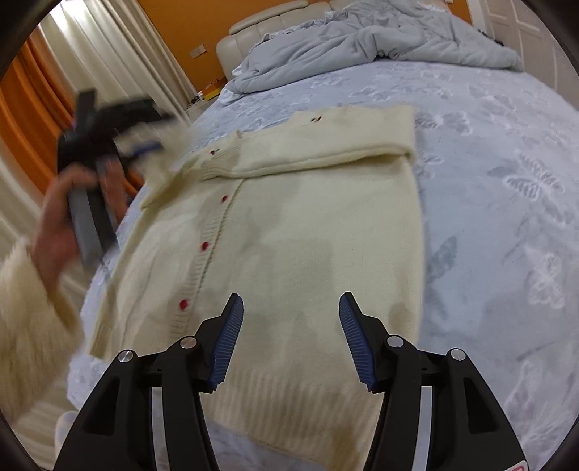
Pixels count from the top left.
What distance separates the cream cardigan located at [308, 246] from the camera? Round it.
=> 22 centimetres, roughly.
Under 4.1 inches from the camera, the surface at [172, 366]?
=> yep
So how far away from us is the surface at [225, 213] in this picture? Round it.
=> Estimated at 30 centimetres.
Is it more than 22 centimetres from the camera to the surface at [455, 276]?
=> nope
